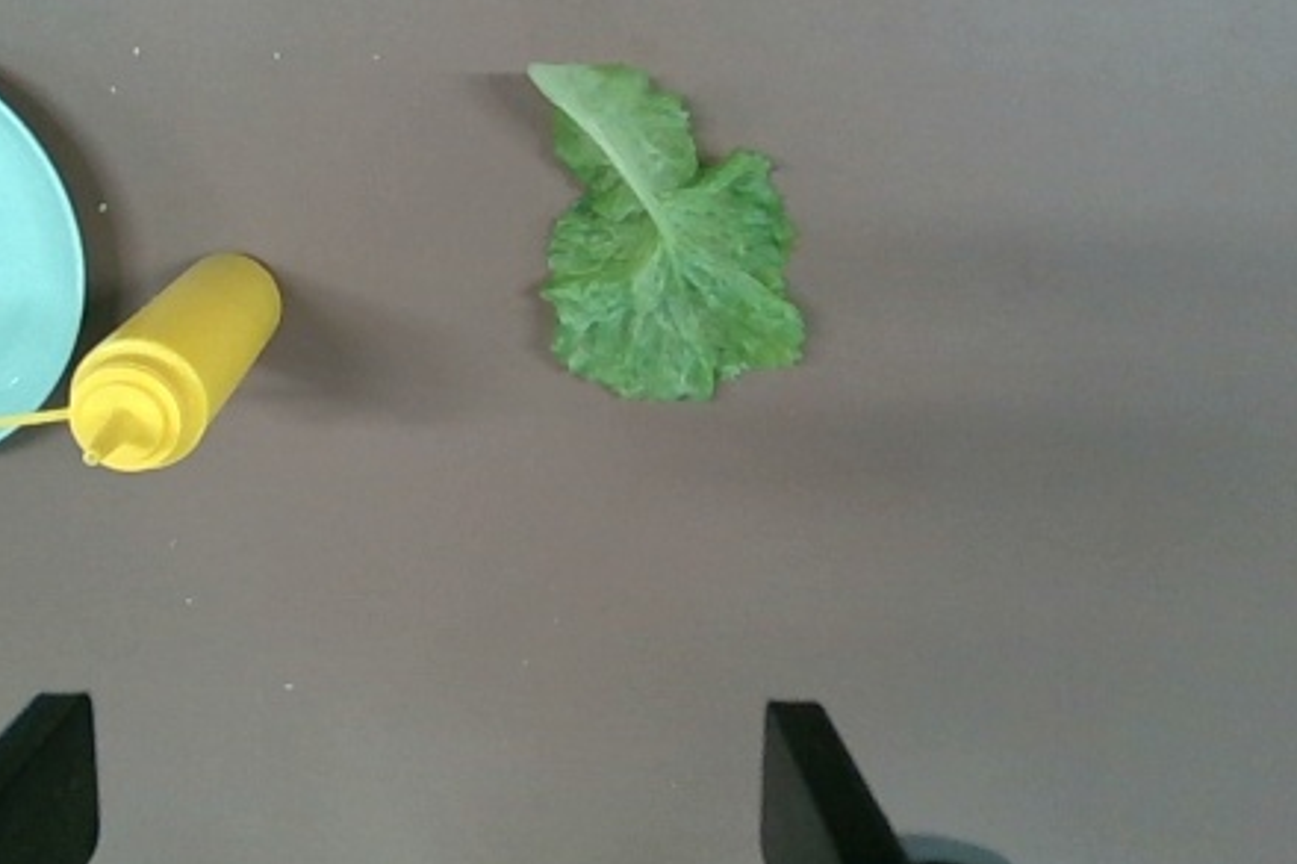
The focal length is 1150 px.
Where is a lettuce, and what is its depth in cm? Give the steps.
Position in the image: (661, 237)
Edges: (660, 85), (677, 398)
Size in pixels = sqrt((677 - 660)^2 + (398 - 85)^2) = 313 px
Physical size ≈ 14.1 cm
Distance from the camera = focal length * physical size / size in pixels = 1150 * 14.1 / 313 = 51.8 cm
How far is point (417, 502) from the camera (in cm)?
54.8
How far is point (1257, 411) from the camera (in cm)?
52.7
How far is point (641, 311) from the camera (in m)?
0.51
